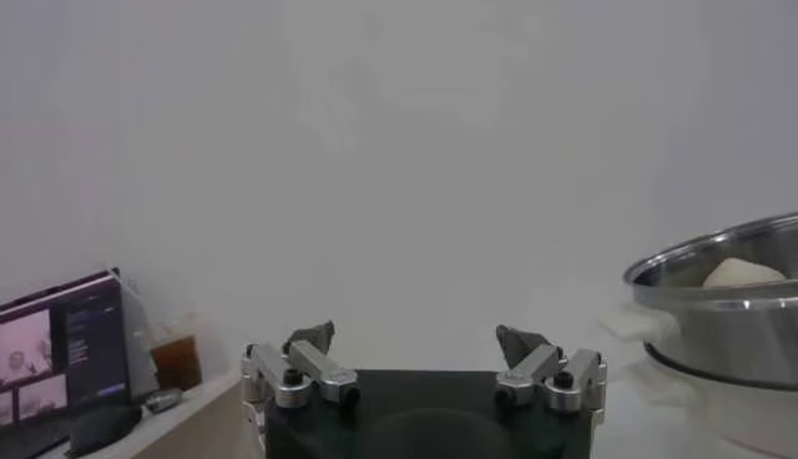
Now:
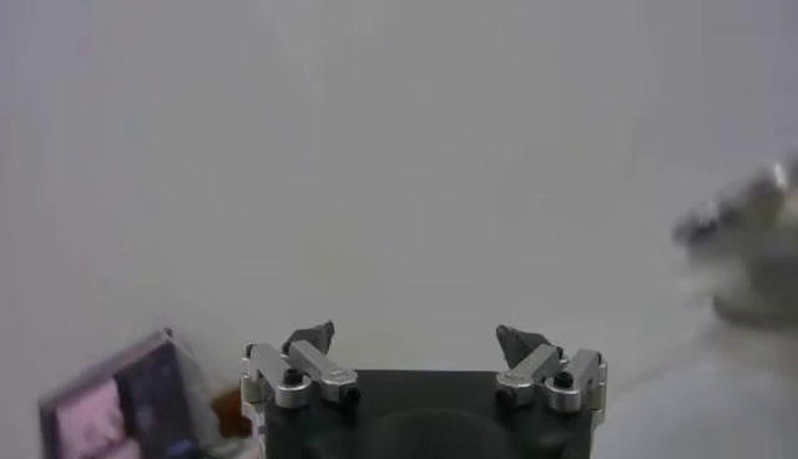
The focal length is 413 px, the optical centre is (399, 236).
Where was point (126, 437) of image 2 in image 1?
[54, 370]
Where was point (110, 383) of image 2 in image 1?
[43, 312]
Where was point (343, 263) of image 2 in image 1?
[311, 236]
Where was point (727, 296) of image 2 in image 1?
[659, 339]
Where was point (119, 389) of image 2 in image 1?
[51, 319]
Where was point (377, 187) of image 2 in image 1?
[358, 168]
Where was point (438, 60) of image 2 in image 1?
[443, 56]
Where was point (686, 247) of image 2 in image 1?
[632, 286]
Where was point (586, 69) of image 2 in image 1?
[579, 98]
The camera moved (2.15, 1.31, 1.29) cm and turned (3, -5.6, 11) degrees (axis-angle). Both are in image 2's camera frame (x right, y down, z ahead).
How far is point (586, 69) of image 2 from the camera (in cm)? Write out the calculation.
In image 1: (579, 98)
Lens distortion: small
Corrected for the turn = (579, 98) rotated by (-3, 5.6, -11) degrees = (596, 80)
Shift in y = 80 - 69 = 11 px
Pixels from centre = 80 - 236 = -156 px
Depth = (focal length * move down - pixels from centre * move ahead) / shift = (413 * 1.31 - (-156) * 1.29) / 11 = (541.03 - (-201.24)) / 11 = 742.27 / 11 = 67.5 cm
